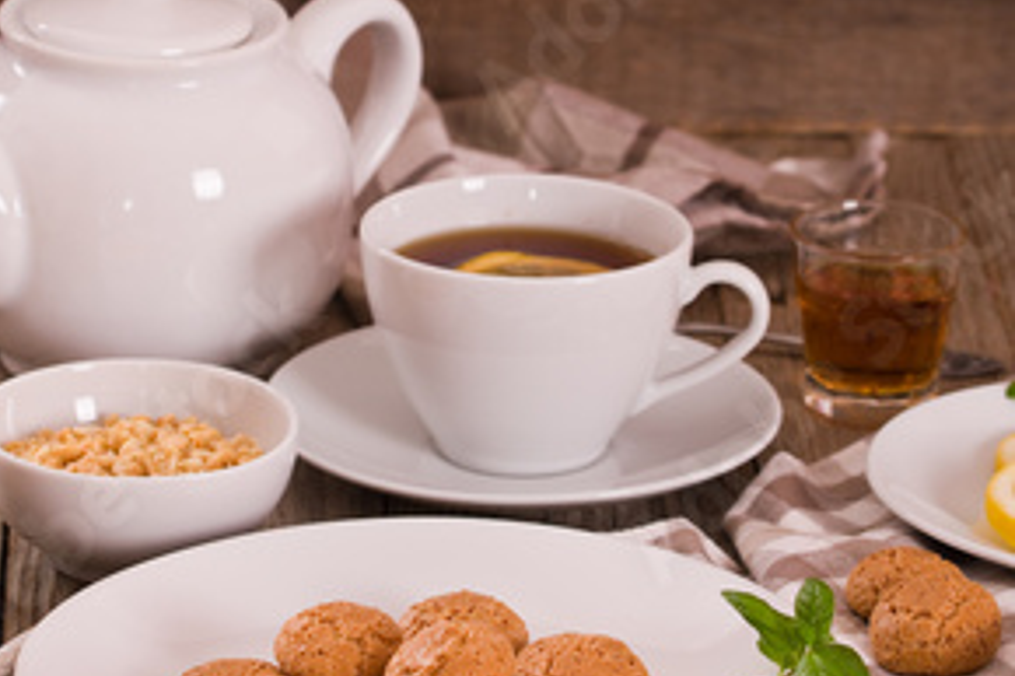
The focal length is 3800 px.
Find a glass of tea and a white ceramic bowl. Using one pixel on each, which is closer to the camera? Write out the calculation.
Glass of tea: pixel (873, 306), depth ≈ 128.9 cm
White ceramic bowl: pixel (131, 502), depth ≈ 114.2 cm
Depths: 114.2 < 128.9
Answer: white ceramic bowl
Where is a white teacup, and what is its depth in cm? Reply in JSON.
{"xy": [540, 327], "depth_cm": 119.9}
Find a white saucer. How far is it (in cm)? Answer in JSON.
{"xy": [414, 464], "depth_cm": 123.2}
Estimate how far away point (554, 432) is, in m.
1.219
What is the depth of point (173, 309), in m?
1.268
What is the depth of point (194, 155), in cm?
126.1
